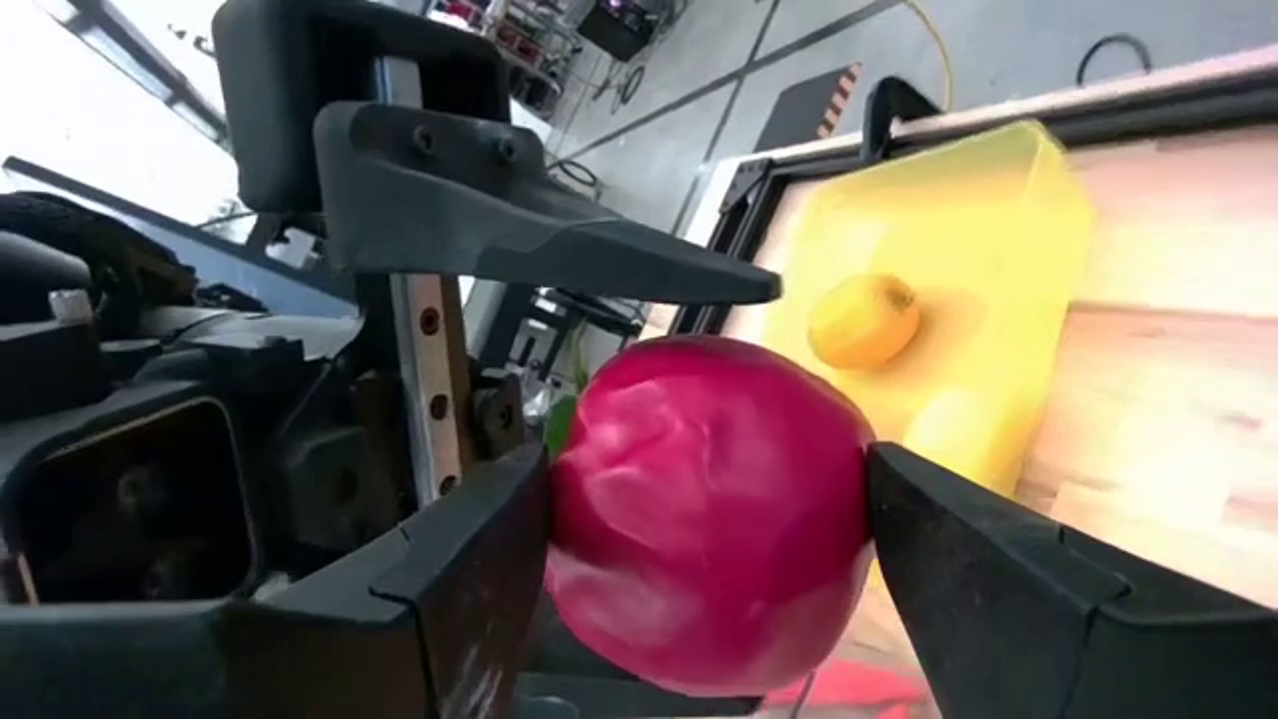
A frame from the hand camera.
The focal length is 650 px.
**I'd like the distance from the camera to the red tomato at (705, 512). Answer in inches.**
3.7 in

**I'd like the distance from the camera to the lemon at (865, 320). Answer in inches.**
16.6 in

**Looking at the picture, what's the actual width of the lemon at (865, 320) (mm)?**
76 mm

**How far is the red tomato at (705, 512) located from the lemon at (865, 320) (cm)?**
35.7 cm

